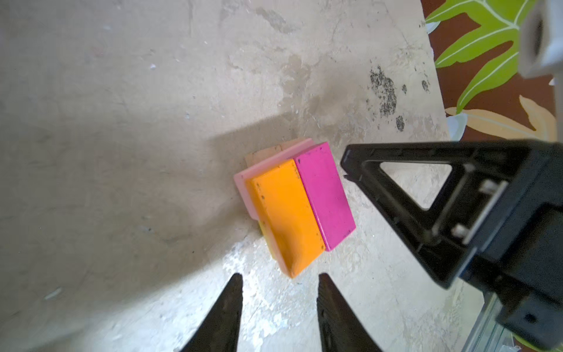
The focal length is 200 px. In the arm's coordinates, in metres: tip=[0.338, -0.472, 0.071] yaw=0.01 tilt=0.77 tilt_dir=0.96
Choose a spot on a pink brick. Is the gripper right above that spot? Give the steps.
Pink brick: pixel (315, 162)
Spot straight below the gripper: (240, 260)
Gap right in the picture ≈ 0.031 m
Gap up in the picture ≈ 0.061 m
Picture right, in the arm's axes = (cos(yaw), sin(yaw)) = (cos(0.01), sin(0.01)) = (1.000, 0.010)
Picture up, in the arm's axes = (-sin(yaw), cos(yaw)) = (-0.010, 1.000)
Move = gap right · picture right + gap up · picture up = 0.031 · (1.000, 0.010) + 0.061 · (-0.010, 1.000) = (0.030, 0.061) m
Target = tip + move = (0.338, -0.472) + (0.030, 0.061) = (0.368, -0.411) m
Length of the move = √(0.030² + 0.061²) = 0.068 m
Lined up (within 0.02 m)? 0.068 ≥ 0.02, so no
